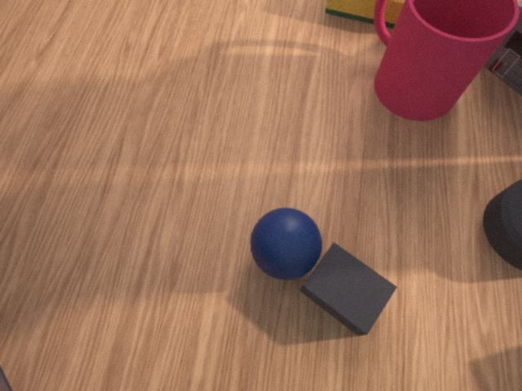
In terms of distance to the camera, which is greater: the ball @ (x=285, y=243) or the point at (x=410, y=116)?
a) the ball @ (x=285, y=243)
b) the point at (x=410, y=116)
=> b)
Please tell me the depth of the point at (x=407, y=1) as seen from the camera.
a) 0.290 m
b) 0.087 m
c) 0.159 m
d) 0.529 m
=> a)
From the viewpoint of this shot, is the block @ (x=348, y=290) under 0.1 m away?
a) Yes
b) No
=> b)
